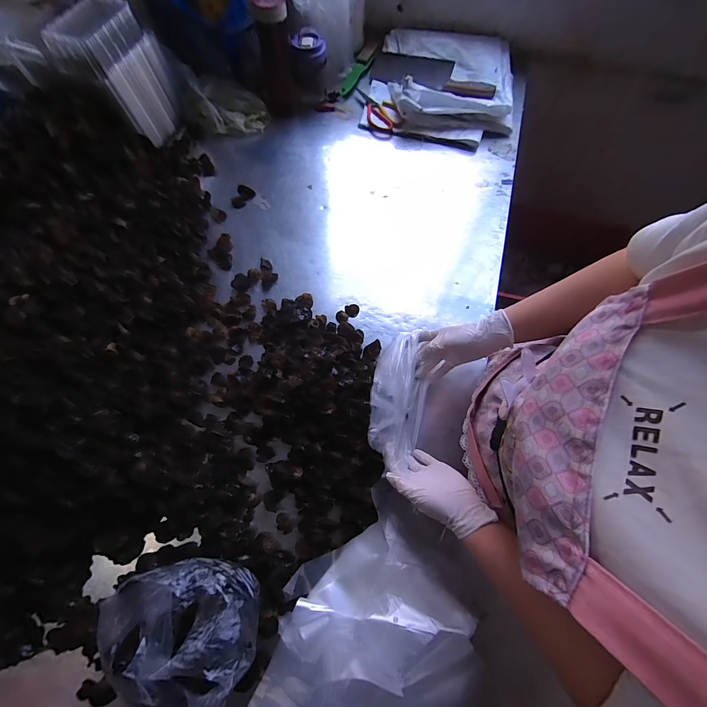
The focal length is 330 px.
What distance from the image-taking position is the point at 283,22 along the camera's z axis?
0.687m

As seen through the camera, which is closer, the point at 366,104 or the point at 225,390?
the point at 225,390

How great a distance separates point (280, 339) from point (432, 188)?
494 millimetres

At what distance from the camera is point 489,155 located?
31.27 inches

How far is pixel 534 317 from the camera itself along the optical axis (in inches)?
19.18

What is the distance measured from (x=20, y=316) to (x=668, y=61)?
4.970ft

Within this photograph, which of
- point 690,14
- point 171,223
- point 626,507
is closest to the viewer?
point 626,507

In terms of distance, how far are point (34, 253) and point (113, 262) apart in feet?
0.361

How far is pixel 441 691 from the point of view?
0.435 m

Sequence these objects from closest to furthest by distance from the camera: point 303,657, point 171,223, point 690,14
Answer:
point 303,657 < point 171,223 < point 690,14

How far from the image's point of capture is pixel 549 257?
5.086 feet

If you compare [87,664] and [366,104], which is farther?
[366,104]

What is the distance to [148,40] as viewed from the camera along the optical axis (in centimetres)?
67.8

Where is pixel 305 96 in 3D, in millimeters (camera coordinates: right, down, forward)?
(-125, -667, 856)

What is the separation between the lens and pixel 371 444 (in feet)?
1.696

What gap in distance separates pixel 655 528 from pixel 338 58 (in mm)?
1097

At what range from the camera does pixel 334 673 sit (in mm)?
420

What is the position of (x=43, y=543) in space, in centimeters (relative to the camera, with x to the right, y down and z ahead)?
(-45.4, 27.9, 48.3)

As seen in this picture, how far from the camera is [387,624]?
455 mm

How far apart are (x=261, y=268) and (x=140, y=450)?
40.2cm

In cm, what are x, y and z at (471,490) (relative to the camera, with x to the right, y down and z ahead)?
(16.6, 19.3, 46.4)

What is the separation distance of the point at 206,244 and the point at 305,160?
31.7 cm
